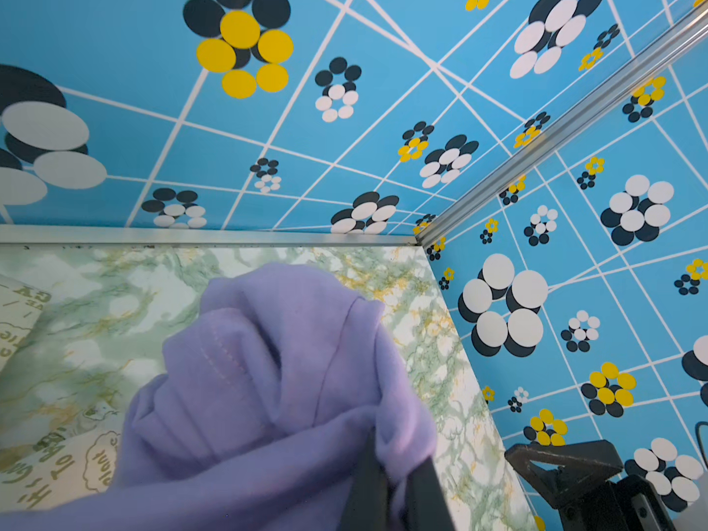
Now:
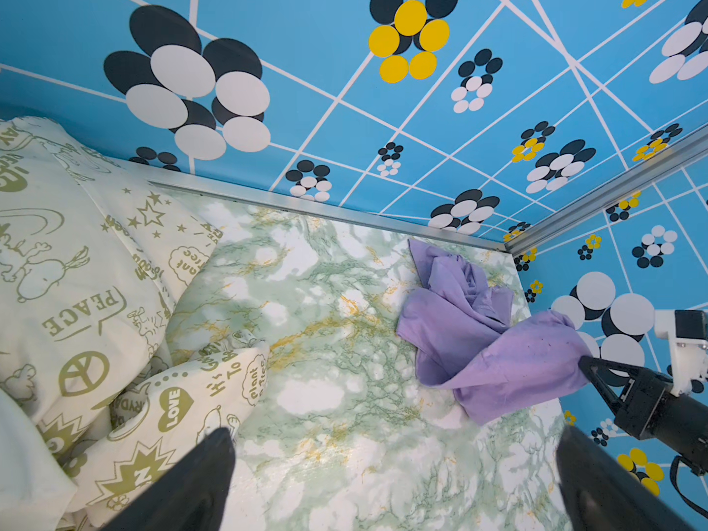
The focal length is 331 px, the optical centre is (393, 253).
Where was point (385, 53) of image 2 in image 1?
[222, 69]
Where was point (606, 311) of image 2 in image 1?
[508, 289]
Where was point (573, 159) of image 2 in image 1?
[459, 152]
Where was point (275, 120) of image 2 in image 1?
[105, 151]
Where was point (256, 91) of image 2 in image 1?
[66, 122]
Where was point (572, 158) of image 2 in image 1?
[458, 151]
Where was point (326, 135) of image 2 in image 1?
[179, 159]
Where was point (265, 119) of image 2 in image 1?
[91, 151]
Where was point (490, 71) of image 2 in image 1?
[351, 79]
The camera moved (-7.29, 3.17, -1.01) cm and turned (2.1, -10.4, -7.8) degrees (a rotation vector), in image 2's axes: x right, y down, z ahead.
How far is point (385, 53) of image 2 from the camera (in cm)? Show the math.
Match in image 1: (222, 69)
Lens distortion: small, but non-square pixels can throw off triangulation
Depth ≈ 36.1 cm
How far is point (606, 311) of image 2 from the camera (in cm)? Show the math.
Match in image 1: (508, 289)
Lens distortion: small
Corrected for the turn = (508, 289) rotated by (-2.1, 10.4, 7.8) degrees = (574, 326)
Disparity in x = 574 - 606 = -32 px
Pixels from centre = 574 - 393 = 181 px
Depth = (focal length · move right - pixels from centre · move ahead) / disparity = (331 · (-7.29) - 181 · (-1.01)) / (-32) = (-2412.99 - (-182.81)) / (-32) = -2230.18 / (-32) = 69.7 cm
